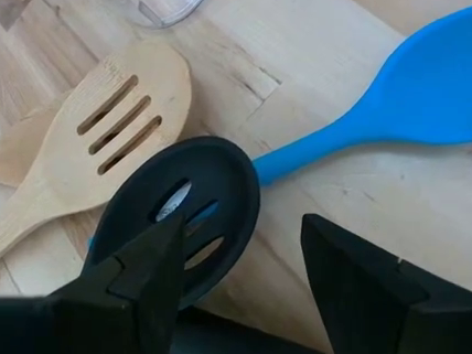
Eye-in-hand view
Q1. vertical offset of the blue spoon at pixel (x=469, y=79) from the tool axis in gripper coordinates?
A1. 1.6 in up

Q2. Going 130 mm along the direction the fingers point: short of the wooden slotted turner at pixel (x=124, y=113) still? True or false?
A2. false

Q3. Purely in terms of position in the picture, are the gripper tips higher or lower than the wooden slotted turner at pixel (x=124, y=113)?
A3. lower

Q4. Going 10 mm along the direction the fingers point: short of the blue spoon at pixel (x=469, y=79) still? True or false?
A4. true

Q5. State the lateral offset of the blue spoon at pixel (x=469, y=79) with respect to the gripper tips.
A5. 2.9 in right

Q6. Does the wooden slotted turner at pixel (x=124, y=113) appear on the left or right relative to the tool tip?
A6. left

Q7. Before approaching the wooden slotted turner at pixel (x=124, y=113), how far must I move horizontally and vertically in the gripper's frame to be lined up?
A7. 2.0 in left, 0.8 in up

